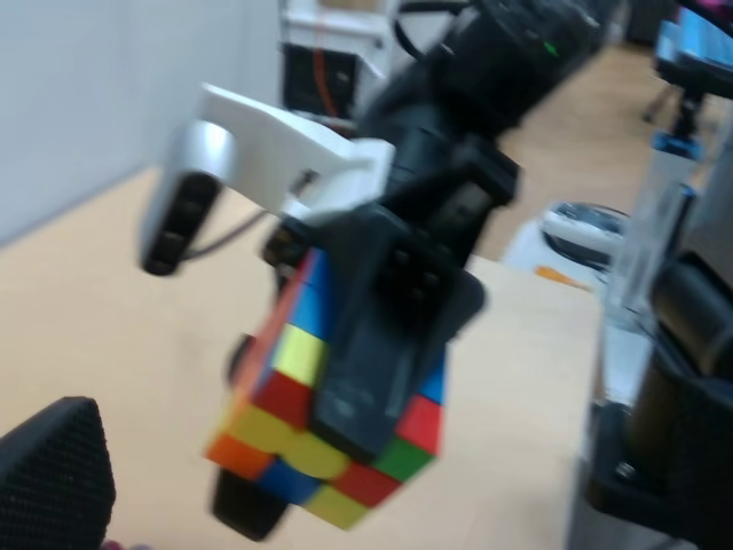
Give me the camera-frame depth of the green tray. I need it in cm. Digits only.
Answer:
No green tray visible
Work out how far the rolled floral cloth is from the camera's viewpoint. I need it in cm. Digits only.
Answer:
Not in view
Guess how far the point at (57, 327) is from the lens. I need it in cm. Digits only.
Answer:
60
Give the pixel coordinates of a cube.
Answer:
(281, 361)
